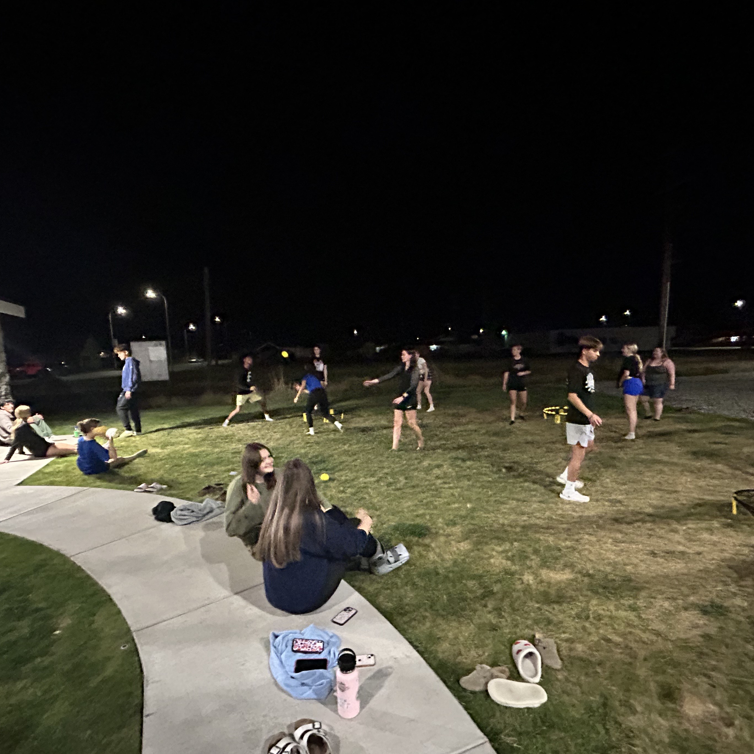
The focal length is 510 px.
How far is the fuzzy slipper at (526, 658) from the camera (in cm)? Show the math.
Edges: (518, 639), (537, 683)
Physical size across the line of sight ≈ 32.0 cm
Size in pixels = √((537 - 518)² + (683 - 639)²) = 48 px
Distance = focal length × physical size / size in pixels = 510 × 32.0 / 48 = 340.0 cm
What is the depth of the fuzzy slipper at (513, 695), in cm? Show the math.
Edges: (487, 689), (547, 699)
Physical size across the line of sight ≈ 38.8 cm
Size in pixels = √((547 - 487)² + (699 - 689)²) = 61 px
Distance = focal length × physical size / size in pixels = 510 × 38.8 / 61 = 324.4 cm
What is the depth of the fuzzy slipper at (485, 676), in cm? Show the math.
Edges: (463, 687), (505, 666)
Physical size across the line of sight ≈ 32.3 cm
Size in pixels = √((505 - 463)² + (687 - 666)²) = 47 px
Distance = focal length × physical size / size in pixels = 510 × 32.3 / 47 = 350.5 cm
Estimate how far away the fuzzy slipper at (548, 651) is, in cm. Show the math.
Edges: (540, 633), (557, 669)
Physical size across the line of sight ≈ 29.0 cm
Size in pixels = √((557 - 540)² + (669 - 633)²) = 40 px
Distance = focal length × physical size / size in pixels = 510 × 29.0 / 40 = 369.8 cm
